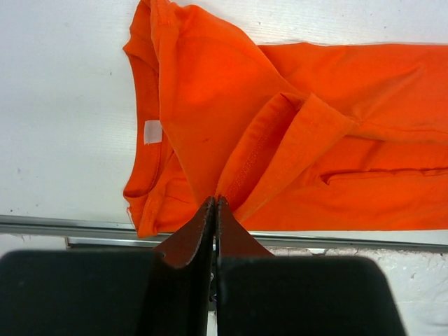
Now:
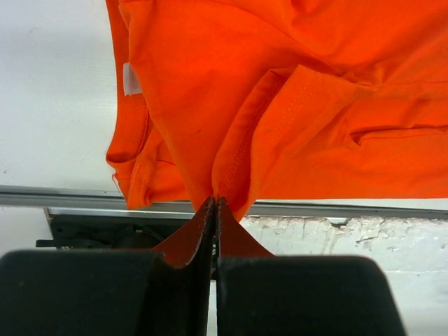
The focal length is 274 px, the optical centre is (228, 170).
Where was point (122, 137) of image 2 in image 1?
[137, 177]
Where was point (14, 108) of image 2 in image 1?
[54, 154]
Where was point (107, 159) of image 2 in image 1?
[124, 194]
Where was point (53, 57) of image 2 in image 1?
[91, 116]
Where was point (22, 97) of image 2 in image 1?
[63, 145]
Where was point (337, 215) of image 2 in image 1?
[316, 246]
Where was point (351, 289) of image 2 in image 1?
on the gripper
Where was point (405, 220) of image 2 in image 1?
[376, 251]
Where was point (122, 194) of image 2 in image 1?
[133, 225]
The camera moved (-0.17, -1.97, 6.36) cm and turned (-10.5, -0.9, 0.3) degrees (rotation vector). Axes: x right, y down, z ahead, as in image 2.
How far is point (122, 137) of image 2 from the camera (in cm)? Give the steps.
Match in image 1: (137, 177)
Lens distortion: small
With the camera's turn undone = (137, 177) rotated by (10.5, 0.9, -0.3) degrees = (141, 127)
Disparity in x = 141 - 122 = 19 px
Pixels from centre = 141 - 228 = -87 px
Depth = (focal length * move right - pixels from centre * move ahead) / disparity = (274 * (-0.17) - (-87) * 6.36) / 19 = (-46.58 - (-553.32)) / 19 = 506.74 / 19 = 26.7 cm
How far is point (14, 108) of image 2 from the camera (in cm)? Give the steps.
Match in image 1: (54, 154)
Lens distortion: small
With the camera's turn undone = (54, 154) rotated by (10.5, 0.9, -0.3) degrees = (55, 104)
Disparity in x = 55 - 14 = 41 px
Pixels from centre = 55 - 228 = -173 px
Depth = (focal length * move right - pixels from centre * move ahead) / disparity = (274 * (-0.17) - (-173) * 6.36) / 41 = (-46.58 - (-1100.28)) / 41 = 1053.7 / 41 = 25.7 cm
